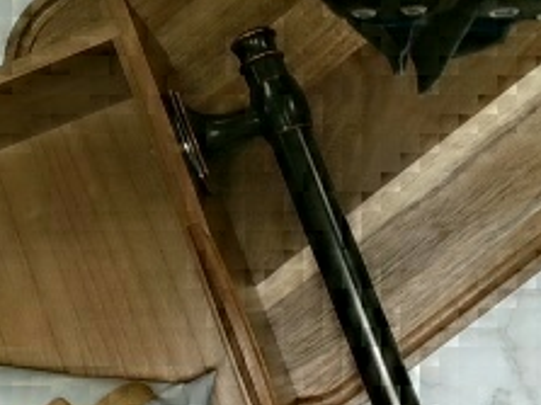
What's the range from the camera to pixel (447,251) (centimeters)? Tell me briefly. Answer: Estimated at 42.9 cm.
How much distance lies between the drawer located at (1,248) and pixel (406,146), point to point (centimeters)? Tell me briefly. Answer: My estimate is 24.4 cm.
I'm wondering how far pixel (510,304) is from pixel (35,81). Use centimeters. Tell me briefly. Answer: Straight line: 28.9 cm.
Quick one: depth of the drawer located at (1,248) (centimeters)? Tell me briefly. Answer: That's 43.6 cm.
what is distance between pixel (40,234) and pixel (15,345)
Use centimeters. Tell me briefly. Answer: Approximately 6.5 cm.
